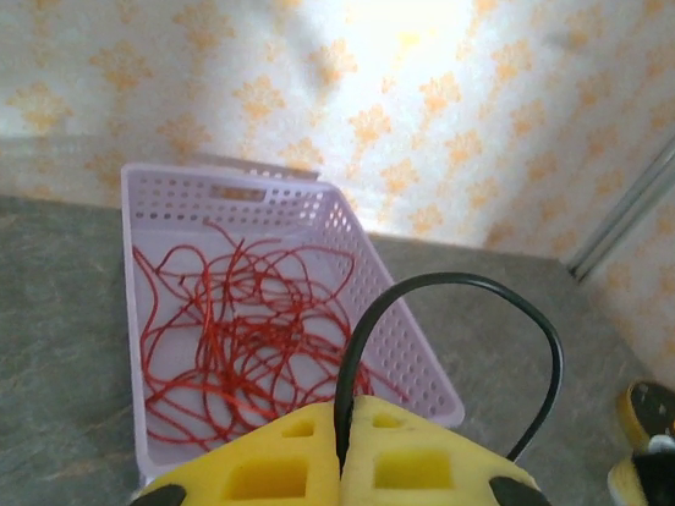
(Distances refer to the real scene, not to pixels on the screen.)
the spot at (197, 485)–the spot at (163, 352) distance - 40.1 cm
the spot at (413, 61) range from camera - 55.4 cm
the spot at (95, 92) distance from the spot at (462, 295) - 51.3 cm
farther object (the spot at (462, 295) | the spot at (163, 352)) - the spot at (462, 295)
